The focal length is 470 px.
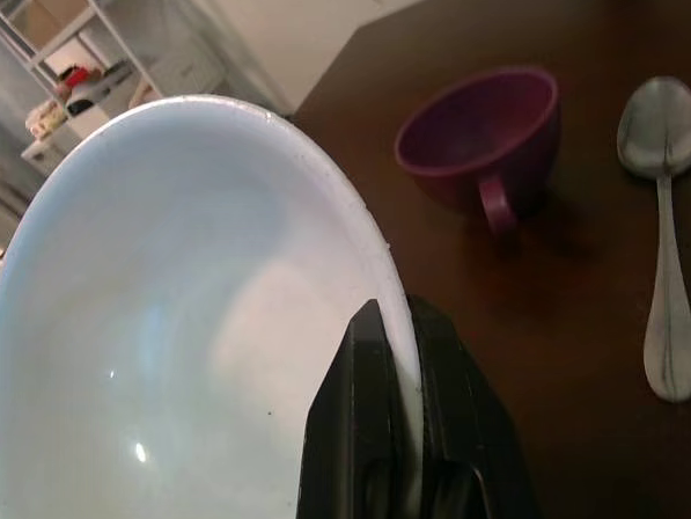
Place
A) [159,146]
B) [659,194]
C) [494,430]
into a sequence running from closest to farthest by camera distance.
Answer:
1. [494,430]
2. [159,146]
3. [659,194]

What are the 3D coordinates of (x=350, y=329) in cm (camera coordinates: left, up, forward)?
(-0.1, -1.2, 8.2)

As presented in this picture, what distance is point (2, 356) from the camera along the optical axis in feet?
0.470

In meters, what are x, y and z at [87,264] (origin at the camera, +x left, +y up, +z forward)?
(0.083, -0.002, 0.148)

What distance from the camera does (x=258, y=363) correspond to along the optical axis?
14.1cm

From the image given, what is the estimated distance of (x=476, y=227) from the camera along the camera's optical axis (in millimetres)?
285

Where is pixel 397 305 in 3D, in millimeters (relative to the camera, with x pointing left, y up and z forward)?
(-9, -8, 79)

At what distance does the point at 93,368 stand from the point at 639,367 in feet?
0.670

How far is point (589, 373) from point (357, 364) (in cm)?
15.9

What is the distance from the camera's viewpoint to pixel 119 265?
15.1 centimetres

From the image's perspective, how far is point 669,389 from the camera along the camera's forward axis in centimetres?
17.6

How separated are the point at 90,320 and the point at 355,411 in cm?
12.3

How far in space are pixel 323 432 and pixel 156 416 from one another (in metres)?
0.108

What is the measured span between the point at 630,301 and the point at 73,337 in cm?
22.2

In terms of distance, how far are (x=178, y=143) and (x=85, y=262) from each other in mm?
61

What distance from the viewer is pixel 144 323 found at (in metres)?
0.157

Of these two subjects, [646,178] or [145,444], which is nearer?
[145,444]

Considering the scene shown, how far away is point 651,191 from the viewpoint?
0.237 meters

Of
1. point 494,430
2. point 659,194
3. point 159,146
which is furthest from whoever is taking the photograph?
point 659,194

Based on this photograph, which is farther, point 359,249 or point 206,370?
point 206,370

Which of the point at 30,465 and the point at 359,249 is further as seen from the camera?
the point at 30,465

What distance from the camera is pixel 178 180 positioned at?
12.8cm

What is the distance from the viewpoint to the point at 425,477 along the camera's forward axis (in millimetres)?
66
